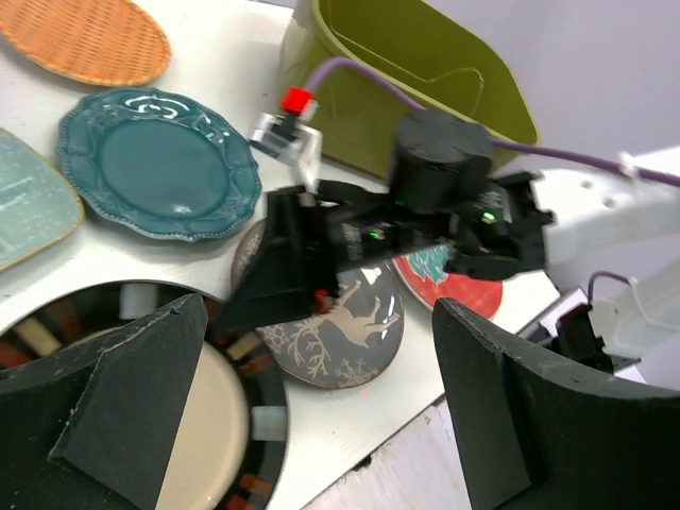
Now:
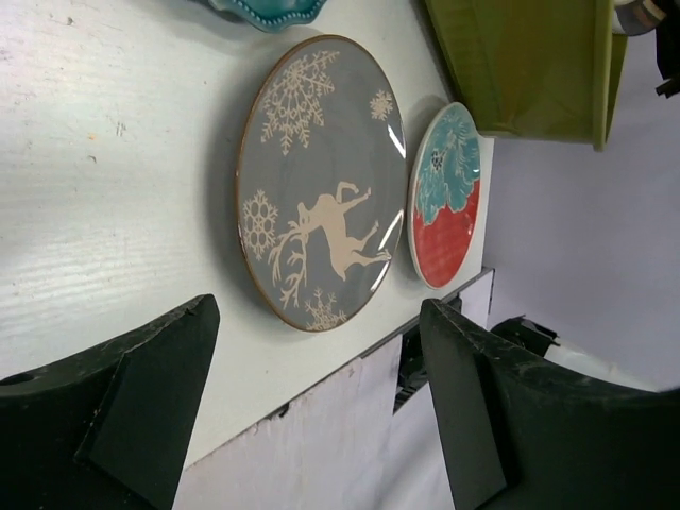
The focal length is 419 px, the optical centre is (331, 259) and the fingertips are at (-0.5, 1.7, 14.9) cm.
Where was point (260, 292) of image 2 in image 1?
[287, 371]
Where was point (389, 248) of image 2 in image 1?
[397, 311]
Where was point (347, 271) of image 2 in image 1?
[367, 340]
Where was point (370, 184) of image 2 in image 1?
[357, 278]
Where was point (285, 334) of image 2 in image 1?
[330, 398]
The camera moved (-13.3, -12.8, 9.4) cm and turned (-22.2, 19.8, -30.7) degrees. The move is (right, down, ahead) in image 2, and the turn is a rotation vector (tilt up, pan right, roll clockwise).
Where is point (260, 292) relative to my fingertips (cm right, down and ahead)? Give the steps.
Match in image 1: (287, 371)
Lens distortion: small
With the camera's turn undone = (287, 371) rotated by (22.2, -19.8, 30.7) degrees = (122, 131)
Parallax in y = 131 - 292 = -161 px
Pixels from centre = 131 - 259 = -128 px
Depth = (focal length · move down - pixels from centre · move ahead) / parallax = (419 · (-12.8) - (-128) · 9.4) / (-161) = (-5363.2 - (-1203.2)) / (-161) = -4160 / (-161) = 25.8 cm
Right of the camera = (x - centre x) · depth / focal length = (260 - 331) · 25.8 / 419 = -4.4 cm
Down from the camera = (y - centre y) · depth / focal length = (292 - 259) · 25.8 / 419 = 2.0 cm
From the fingertips = (right, down, depth) - fingertips = (-4.4, 2.0, 25.8) - (-0.5, 1.7, 14.9) = (-3.9, 0.3, 10.9) cm
Would closing now pinch that exact spot? no
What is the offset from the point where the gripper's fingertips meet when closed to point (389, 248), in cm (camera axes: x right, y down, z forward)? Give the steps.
Match in image 1: (397, 311)
Lens distortion: small
With the camera's turn undone = (397, 311) rotated by (22.2, -19.8, 30.7) degrees = (263, 140)
Parallax in x = 263 - 389 = -126 px
Pixels from centre = 263 - 331 = -68 px
Depth = (focal length · move right - pixels from centre · move ahead) / parallax = (419 · (-13.3) - (-68) · 9.4) / (-126) = (-5572.7 - (-639.2)) / (-126) = -4933.5 / (-126) = 39.2 cm
Right of the camera = (x - centre x) · depth / focal length = (389 - 331) · 39.2 / 419 = 5.4 cm
Down from the camera = (y - centre y) · depth / focal length = (248 - 259) · 39.2 / 419 = -1.0 cm
From the fingertips = (right, down, depth) - fingertips = (5.4, -1.0, 39.2) - (-0.5, 1.7, 14.9) = (5.9, -2.7, 24.3) cm
Would closing now pinch that exact spot? no
